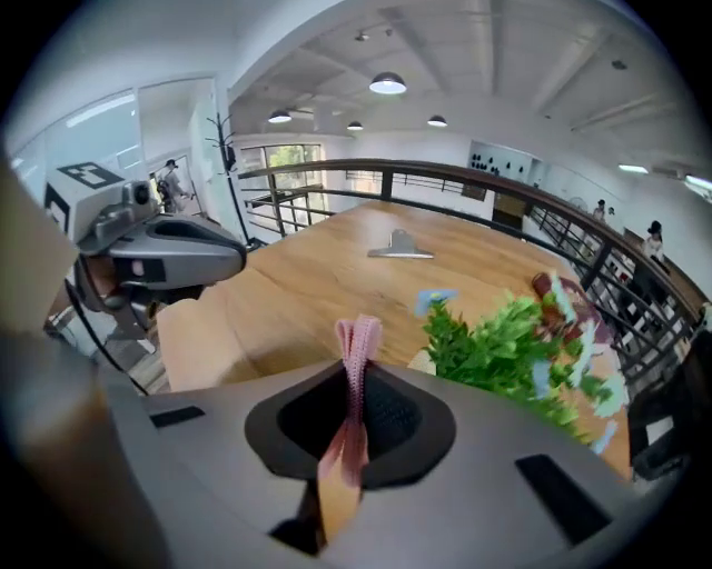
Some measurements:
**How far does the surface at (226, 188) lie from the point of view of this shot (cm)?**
Estimated at 155.3 centimetres.

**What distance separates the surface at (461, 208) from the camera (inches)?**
About 178.0 inches.

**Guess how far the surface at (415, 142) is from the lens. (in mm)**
Looks like 4220 millimetres.

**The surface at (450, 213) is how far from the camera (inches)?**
Close to 29.5 inches.

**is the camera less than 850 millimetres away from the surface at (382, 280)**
yes

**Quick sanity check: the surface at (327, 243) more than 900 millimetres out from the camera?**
no

